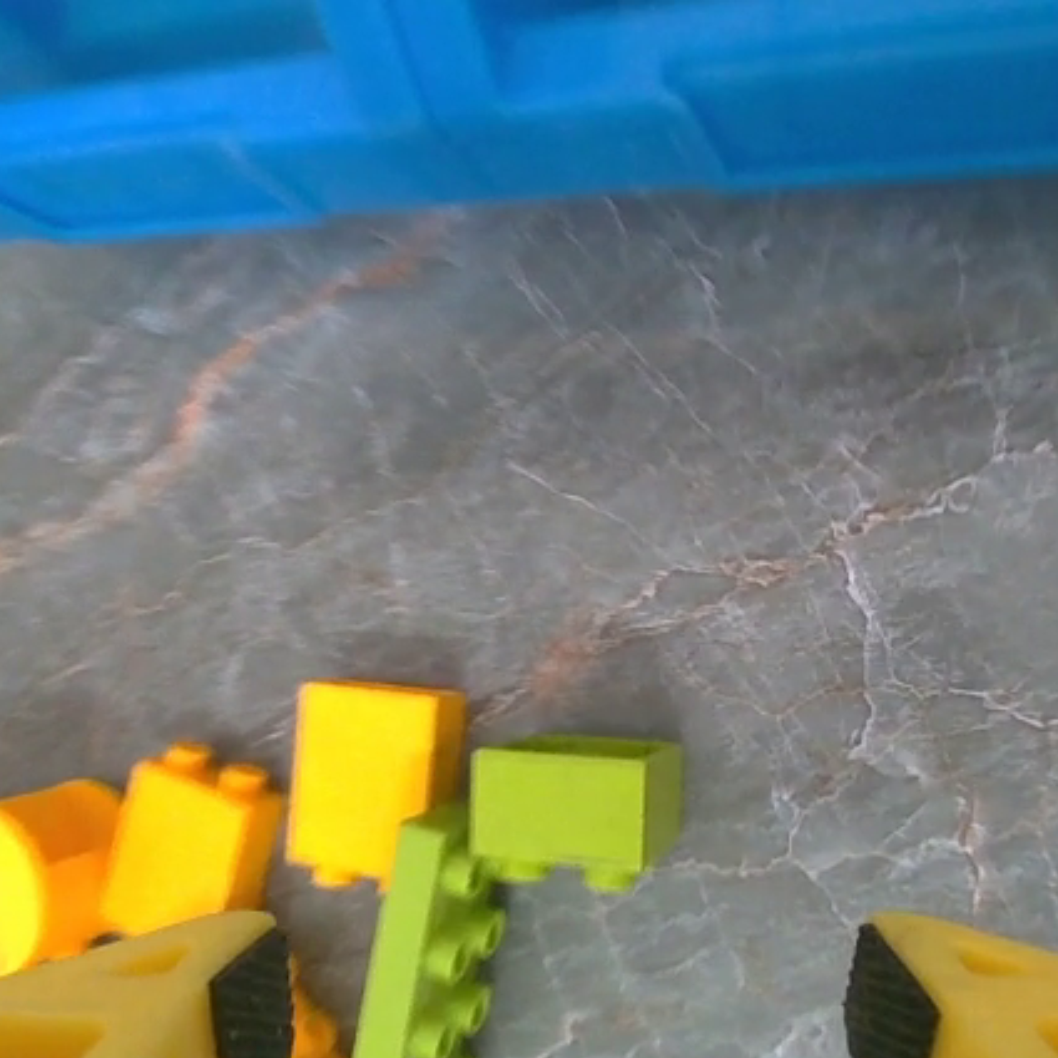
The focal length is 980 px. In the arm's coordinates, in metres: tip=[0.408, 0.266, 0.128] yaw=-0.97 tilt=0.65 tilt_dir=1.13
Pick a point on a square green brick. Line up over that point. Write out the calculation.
Square green brick: at (581, 802)
Where the gripper would land: (756, 816)
Offset right in the picture ≈ -0.025 m
Offset up in the picture ≈ 0.005 m
Picture right, in the arm's axes = (cos(yaw), sin(yaw)) = (cos(-0.97), sin(-0.97)) = (0.565, -0.825)
Picture up, in the arm's axes = (-sin(yaw), cos(yaw)) = (0.825, 0.565)
Move = offset right × picture right + offset up × picture up = -0.025 × (0.565, -0.825) + 0.005 × (0.825, 0.565) = (-0.010, 0.023) m
New position = tip + move = (0.408, 0.266) + (-0.010, 0.023) = (0.398, 0.289) m
Distance to move = √((-0.010)² + 0.023²) = 0.025 m
Lined up before the move (within 0.02 m)? 0.025 ≥ 0.02, so no
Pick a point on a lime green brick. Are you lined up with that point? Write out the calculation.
Lime green brick: at (424, 1001)
Where the gripper would land: (756, 816)
Offset right in the picture ≈ -0.058 m
Offset up in the picture ≈ -0.033 m
Picture right, in the arm's axes = (cos(yaw), sin(yaw)) = (cos(-0.97), sin(-0.97)) = (0.565, -0.825)
Picture up, in the arm's axes = (-sin(yaw), cos(yaw)) = (0.825, 0.565)
Move = offset right × picture right + offset up × picture up = -0.058 × (0.565, -0.825) + (-0.033) × (0.825, 0.565) = (-0.060, 0.029) m
New position = tip + move = (0.408, 0.266) + (-0.060, 0.029) = (0.348, 0.295) m
Distance to move = √((-0.060)² + 0.029²) = 0.067 m
Lined up (within 0.02 m)? 0.067 ≥ 0.02, so no
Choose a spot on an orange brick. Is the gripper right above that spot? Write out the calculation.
Orange brick: at (197, 827)
Where the gripper would land: (756, 816)
Offset right in the picture ≈ -0.118 m
Offset up in the picture ≈ -0.006 m
Picture right, in the arm's axes = (cos(yaw), sin(yaw)) = (cos(-0.97), sin(-0.97)) = (0.565, -0.825)
Picture up, in the arm's axes = (-sin(yaw), cos(yaw)) = (0.825, 0.565)
Move = offset right × picture right + offset up × picture up = -0.118 × (0.565, -0.825) + (-0.006) × (0.825, 0.565) = (-0.072, 0.094) m
New position = tip + move = (0.408, 0.266) + (-0.072, 0.094) = (0.336, 0.360) m
Distance to move = √((-0.072)² + 0.094²) = 0.118 m
Lined up (within 0.02 m)? 0.118 ≥ 0.02, so no
